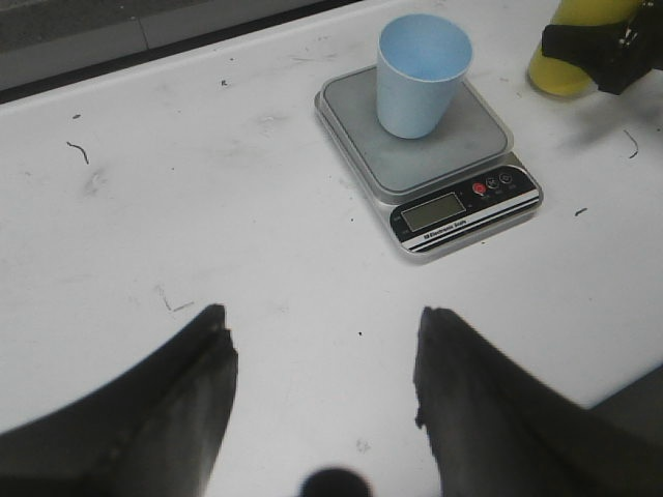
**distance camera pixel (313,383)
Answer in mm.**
about 382mm

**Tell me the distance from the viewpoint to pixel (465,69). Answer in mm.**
about 382mm

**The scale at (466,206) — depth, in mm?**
about 444mm

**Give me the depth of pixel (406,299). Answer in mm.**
about 419mm

